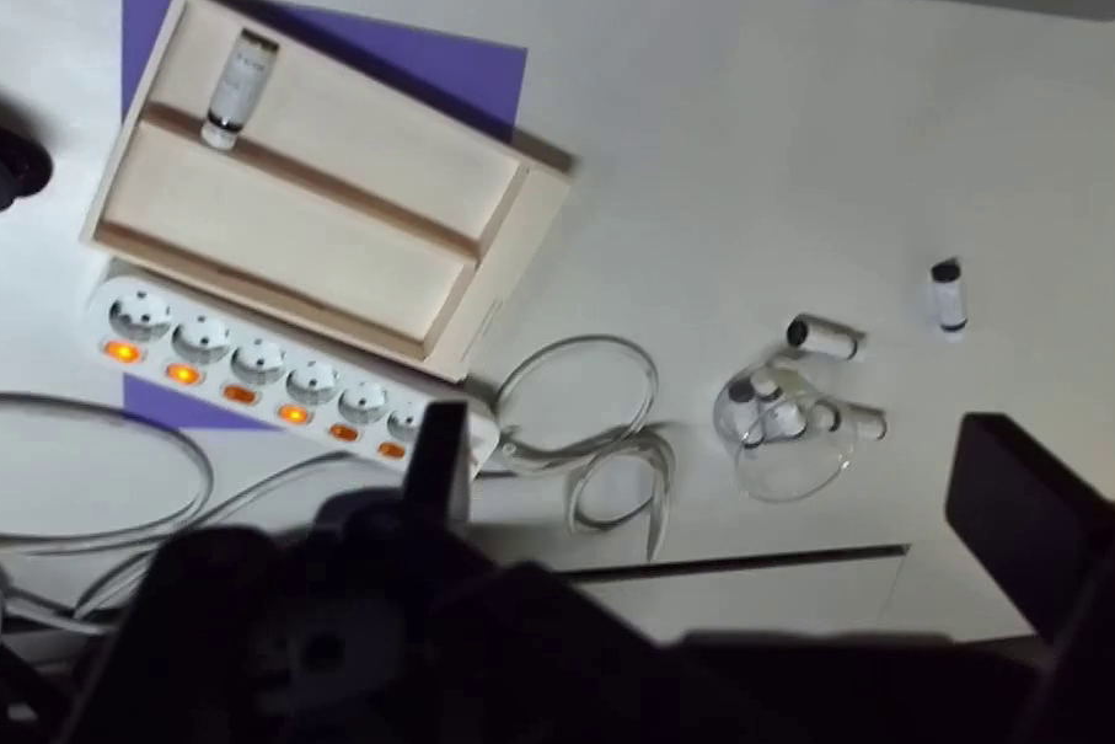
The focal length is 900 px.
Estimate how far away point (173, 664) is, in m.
0.09
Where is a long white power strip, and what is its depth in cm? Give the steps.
Pixel: (173, 337)
Edge pixels: (89, 306), (492, 452)
Size in the image = √((492 − 89)² + (452 − 306)²) = 429 px
Actual size ≈ 31.3 cm
Distance from the camera = focal length × actual size / size in the image = 900 × 31.3 / 429 = 65.7 cm
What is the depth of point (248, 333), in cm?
63.3
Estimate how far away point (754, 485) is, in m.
0.88
